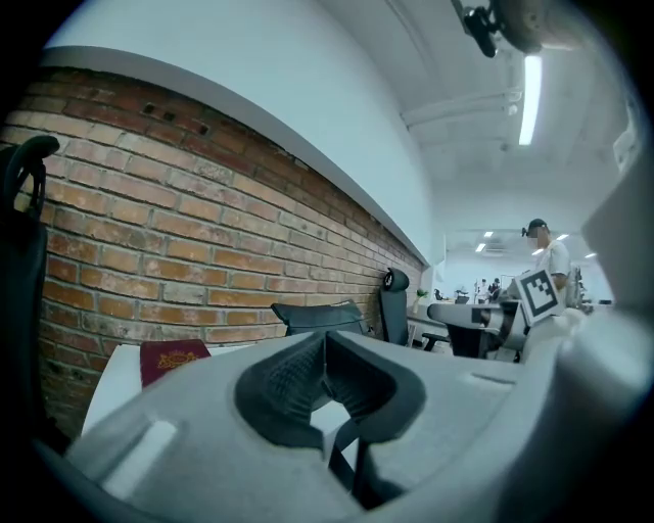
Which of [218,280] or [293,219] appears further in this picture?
[293,219]

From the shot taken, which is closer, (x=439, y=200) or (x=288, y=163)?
(x=288, y=163)

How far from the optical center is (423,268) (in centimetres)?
237.4

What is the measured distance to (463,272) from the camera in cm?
461.3

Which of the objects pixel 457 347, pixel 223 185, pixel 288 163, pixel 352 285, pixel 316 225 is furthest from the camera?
pixel 352 285

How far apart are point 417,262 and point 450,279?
14.409 ft

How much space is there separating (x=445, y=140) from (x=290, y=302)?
273.8cm

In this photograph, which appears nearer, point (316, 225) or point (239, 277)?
point (239, 277)

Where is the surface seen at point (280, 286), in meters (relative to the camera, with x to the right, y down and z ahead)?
(-0.164, 0.097, 0.530)

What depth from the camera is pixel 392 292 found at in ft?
3.492

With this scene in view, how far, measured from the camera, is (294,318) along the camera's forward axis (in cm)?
28.1

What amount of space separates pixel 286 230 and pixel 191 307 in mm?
385

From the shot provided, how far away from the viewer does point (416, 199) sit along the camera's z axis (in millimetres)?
1376

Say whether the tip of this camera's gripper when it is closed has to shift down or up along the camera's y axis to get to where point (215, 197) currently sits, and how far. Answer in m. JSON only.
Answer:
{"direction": "up", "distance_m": 0.226}

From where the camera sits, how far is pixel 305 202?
0.585m

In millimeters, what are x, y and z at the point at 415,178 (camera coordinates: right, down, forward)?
(929, -852, 1376)

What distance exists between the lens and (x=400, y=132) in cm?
108.8

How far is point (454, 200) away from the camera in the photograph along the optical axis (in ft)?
7.076

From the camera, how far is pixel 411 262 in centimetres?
177.4

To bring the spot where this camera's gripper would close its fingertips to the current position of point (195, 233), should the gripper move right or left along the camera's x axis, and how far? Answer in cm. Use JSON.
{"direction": "left", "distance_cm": 35.1}

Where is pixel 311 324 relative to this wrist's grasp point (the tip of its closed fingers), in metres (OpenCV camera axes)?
(-0.040, 0.080, 0.191)

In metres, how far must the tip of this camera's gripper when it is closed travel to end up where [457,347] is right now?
0.205

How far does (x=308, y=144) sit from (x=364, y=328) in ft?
1.952

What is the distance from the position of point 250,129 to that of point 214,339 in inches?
26.66

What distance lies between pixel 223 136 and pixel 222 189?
17.5 centimetres

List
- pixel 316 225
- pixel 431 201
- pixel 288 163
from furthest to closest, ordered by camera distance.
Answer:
pixel 431 201 → pixel 316 225 → pixel 288 163

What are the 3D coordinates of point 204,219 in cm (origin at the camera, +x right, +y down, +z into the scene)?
(-32.7, -10.8, 34.4)
